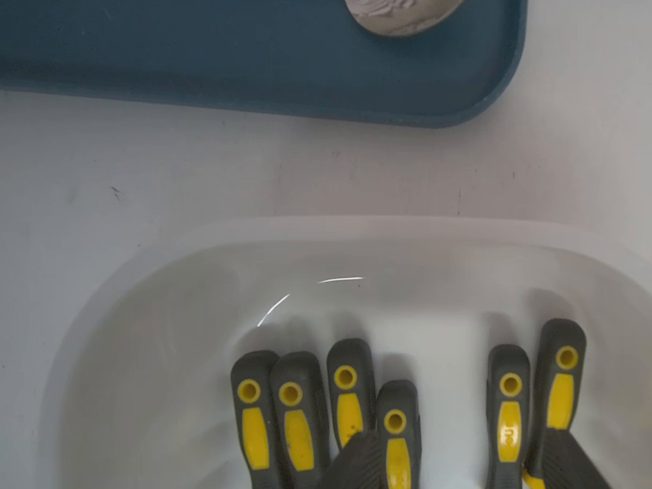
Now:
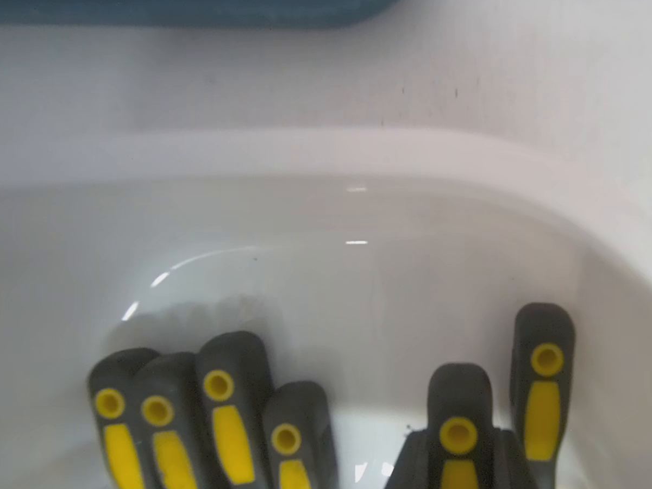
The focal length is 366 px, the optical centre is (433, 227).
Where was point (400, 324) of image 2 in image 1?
[465, 339]
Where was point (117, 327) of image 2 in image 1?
[247, 334]
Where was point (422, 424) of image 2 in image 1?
[479, 417]
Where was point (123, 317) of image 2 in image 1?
[254, 327]
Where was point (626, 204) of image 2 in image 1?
[629, 258]
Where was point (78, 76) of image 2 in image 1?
[236, 142]
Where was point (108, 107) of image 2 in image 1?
[257, 166]
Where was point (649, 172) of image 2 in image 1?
[644, 237]
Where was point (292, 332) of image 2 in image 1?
[384, 342]
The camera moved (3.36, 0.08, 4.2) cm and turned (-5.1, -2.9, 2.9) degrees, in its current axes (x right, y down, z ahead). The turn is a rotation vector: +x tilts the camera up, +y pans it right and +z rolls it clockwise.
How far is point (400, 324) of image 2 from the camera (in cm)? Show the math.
Match in image 1: (465, 339)
Lens distortion: small, but non-square pixels can throw off triangulation
Depth ≈ 11.4 cm
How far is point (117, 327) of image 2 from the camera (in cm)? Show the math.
Match in image 1: (247, 334)
Lens distortion: small
With the camera's turn undone = (247, 334) rotated by (5.1, 2.9, -2.9) degrees = (278, 306)
Shift in x = 278 - 117 = 161 px
Pixels from centre = 278 - 433 = -155 px
Depth = (focal length * move right - pixels from centre * move ahead) / shift = (366 * 3.36 - (-155) * 4.2) / 161 = (1229.76 - (-651)) / 161 = 1880.76 / 161 = 11.7 cm
